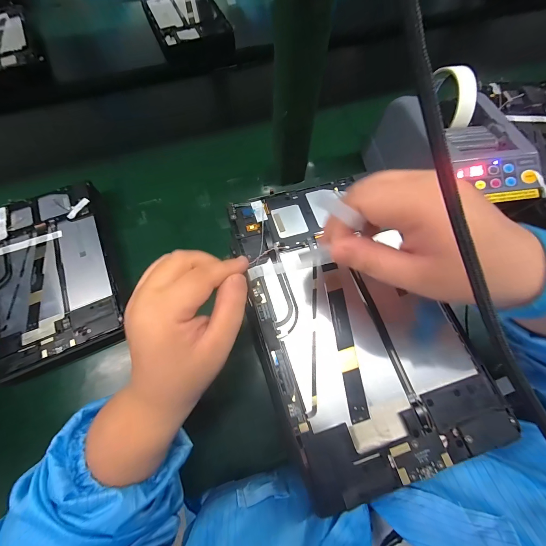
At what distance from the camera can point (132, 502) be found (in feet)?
0.582

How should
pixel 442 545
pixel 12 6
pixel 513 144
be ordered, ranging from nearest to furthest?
pixel 442 545, pixel 513 144, pixel 12 6

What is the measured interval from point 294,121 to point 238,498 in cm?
37.4

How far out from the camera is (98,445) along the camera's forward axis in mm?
186

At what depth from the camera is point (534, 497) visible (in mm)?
162

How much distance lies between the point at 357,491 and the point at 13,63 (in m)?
0.873

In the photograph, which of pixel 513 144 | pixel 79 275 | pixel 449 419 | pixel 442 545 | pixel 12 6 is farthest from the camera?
pixel 12 6

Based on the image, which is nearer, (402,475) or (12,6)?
(402,475)

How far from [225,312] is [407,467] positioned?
15.2cm

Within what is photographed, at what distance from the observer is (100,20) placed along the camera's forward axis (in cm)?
88.8

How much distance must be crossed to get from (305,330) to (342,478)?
9.4 cm

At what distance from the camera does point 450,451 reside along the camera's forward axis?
0.575 feet

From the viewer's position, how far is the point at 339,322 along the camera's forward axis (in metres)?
0.208

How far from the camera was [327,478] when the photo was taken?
16.7cm

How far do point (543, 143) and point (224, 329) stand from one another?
48.6 centimetres

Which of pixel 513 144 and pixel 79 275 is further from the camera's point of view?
pixel 79 275

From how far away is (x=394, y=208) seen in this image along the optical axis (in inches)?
5.31

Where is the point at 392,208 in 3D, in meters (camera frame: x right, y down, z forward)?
(0.060, -0.032, 0.135)

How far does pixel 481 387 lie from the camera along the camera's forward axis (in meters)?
0.189

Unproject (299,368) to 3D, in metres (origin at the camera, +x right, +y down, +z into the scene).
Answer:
(0.019, 0.069, 0.194)

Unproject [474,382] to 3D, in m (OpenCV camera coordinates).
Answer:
(0.142, 0.077, 0.189)

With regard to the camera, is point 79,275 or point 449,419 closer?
point 449,419

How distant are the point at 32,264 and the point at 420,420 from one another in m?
0.455
